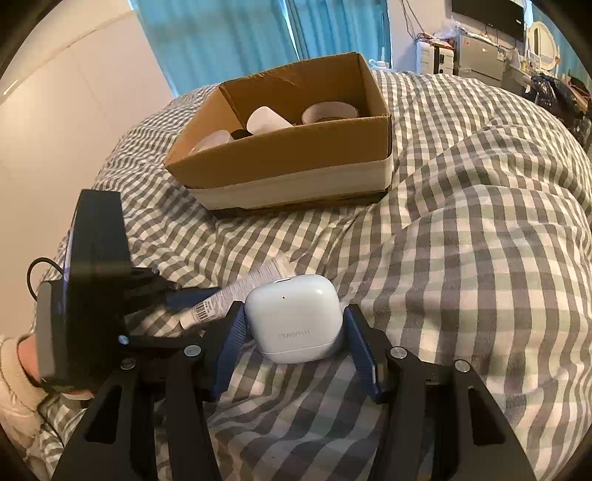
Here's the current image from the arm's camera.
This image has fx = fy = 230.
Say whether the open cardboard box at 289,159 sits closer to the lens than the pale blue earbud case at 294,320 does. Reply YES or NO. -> NO
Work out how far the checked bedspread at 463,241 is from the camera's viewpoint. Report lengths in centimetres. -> Its depth is about 11.1 centimetres.
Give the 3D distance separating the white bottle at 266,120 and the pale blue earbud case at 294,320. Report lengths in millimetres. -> I get 185 millimetres.
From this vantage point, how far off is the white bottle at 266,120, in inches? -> It's 7.7 inches away.
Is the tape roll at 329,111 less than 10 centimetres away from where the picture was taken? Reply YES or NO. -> NO
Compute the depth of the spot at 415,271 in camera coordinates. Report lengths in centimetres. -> Looks like 12.0 centimetres.
